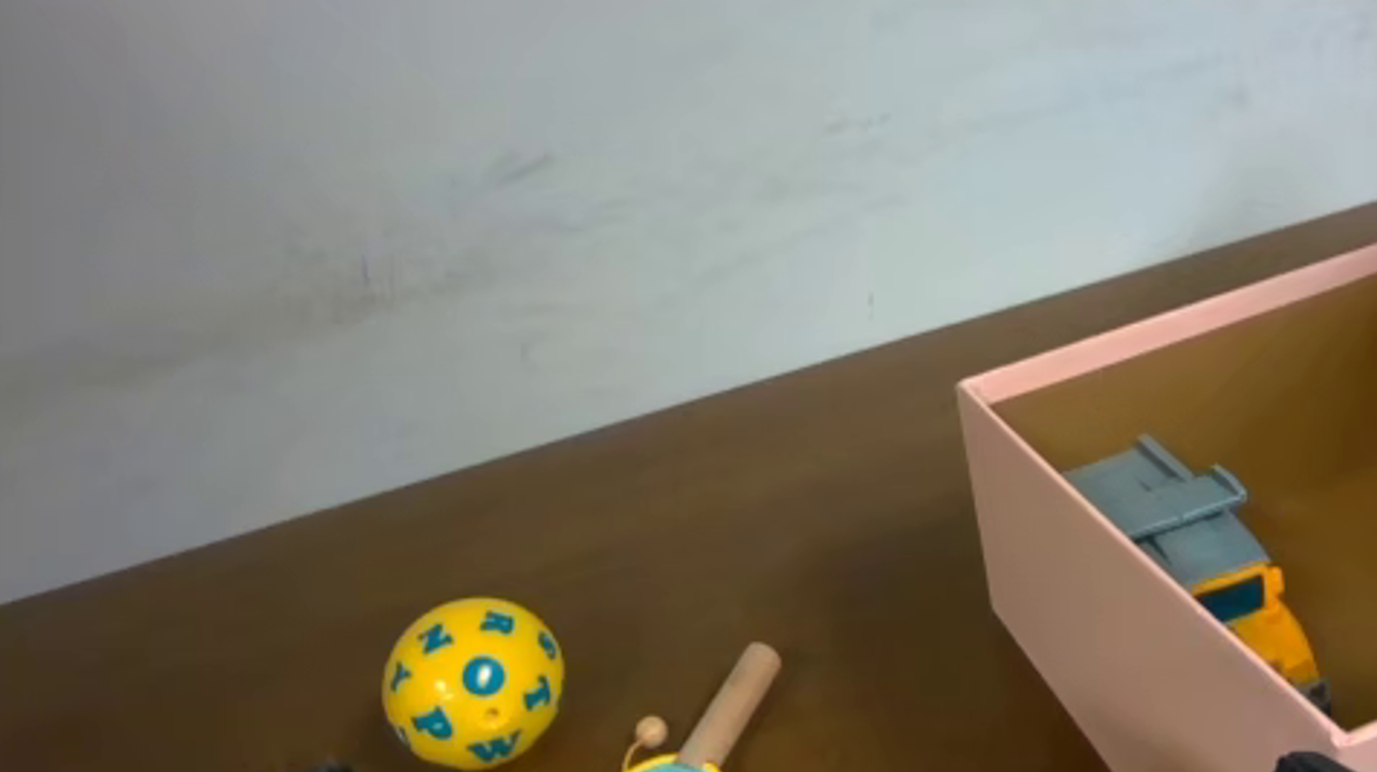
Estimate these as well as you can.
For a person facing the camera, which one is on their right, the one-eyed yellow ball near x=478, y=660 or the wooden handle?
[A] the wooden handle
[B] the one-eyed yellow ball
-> B
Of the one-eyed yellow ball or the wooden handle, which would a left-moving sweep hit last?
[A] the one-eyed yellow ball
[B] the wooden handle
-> A
